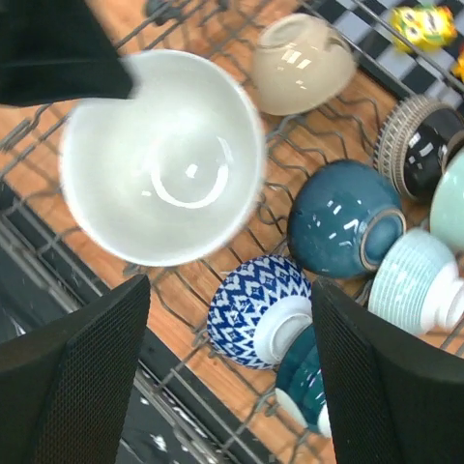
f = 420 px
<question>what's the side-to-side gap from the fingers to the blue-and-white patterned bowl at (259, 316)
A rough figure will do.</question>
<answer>Right 18 mm.</answer>
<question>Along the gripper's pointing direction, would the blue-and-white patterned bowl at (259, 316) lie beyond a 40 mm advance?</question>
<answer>Yes.</answer>
